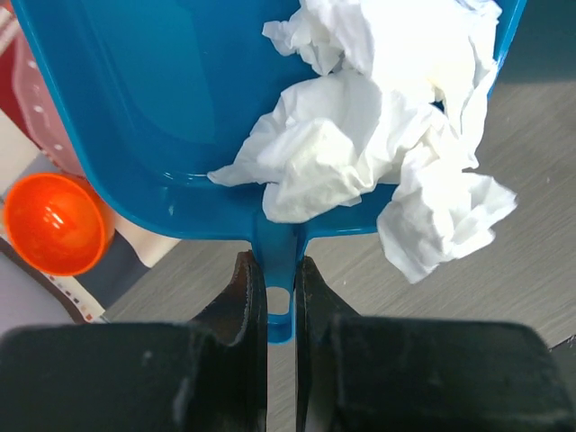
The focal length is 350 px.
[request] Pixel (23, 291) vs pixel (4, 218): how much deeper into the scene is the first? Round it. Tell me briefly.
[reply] Close to 4 in.
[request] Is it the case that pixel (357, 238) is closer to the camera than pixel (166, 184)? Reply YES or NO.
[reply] NO
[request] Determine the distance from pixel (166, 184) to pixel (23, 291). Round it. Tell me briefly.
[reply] About 18 in apart.
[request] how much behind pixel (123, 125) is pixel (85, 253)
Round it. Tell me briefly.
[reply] About 11 in.
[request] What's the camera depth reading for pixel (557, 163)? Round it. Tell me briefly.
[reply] 14 in.
